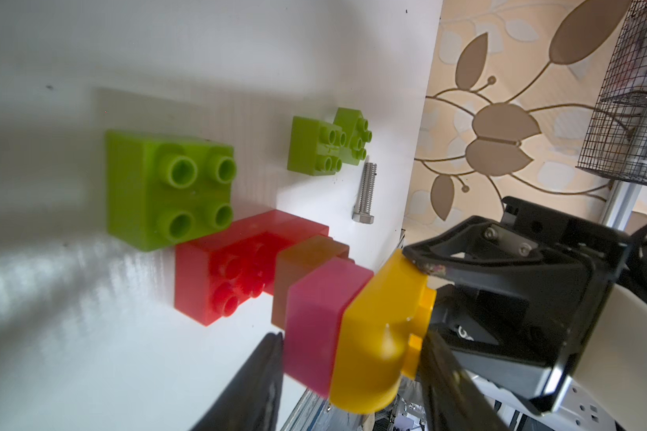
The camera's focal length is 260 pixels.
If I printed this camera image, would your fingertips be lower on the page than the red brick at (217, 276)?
yes
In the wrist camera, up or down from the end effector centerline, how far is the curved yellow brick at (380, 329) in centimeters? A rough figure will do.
2 cm up
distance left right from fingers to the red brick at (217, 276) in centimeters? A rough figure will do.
5 cm to the left
